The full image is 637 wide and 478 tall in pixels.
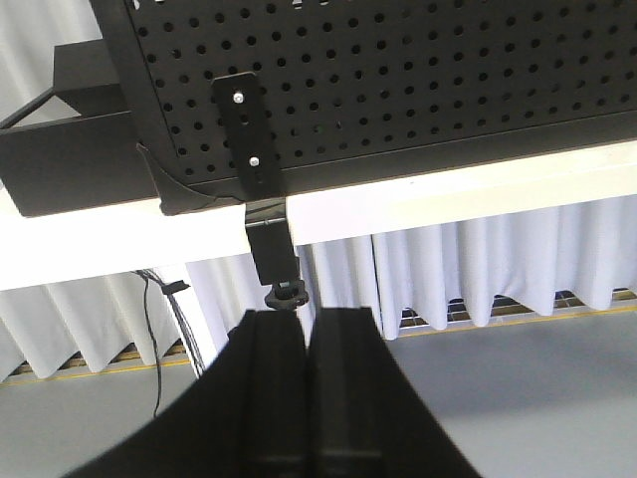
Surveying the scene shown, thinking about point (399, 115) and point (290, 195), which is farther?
point (290, 195)

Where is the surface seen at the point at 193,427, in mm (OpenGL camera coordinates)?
(-16, -30, -71)

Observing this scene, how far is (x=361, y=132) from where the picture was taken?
0.341 metres

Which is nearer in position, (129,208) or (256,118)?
(256,118)

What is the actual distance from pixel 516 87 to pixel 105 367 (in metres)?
1.441

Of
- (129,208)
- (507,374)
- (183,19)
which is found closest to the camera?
(183,19)

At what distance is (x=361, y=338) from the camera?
0.098 metres

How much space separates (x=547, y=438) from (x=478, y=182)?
37.70 inches

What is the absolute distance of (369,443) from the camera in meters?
0.069

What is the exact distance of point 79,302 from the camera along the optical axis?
4.416 feet

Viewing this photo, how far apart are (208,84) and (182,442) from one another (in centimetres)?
28.4

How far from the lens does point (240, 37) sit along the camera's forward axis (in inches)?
12.03

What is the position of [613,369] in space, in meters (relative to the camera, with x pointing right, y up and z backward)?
(0.737, -0.365, -1.182)

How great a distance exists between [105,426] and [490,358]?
1012mm

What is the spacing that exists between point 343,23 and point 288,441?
0.907 ft

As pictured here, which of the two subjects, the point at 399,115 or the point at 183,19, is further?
the point at 399,115

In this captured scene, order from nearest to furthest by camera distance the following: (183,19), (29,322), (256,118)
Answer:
1. (183,19)
2. (256,118)
3. (29,322)

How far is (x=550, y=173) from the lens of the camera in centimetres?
34.1

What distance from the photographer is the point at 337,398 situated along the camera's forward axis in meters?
0.079

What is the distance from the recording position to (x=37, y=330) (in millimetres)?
1392

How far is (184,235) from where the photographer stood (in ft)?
1.181

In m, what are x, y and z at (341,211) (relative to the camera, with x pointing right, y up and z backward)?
(0.026, 0.004, -0.351)

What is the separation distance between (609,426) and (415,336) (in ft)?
1.595
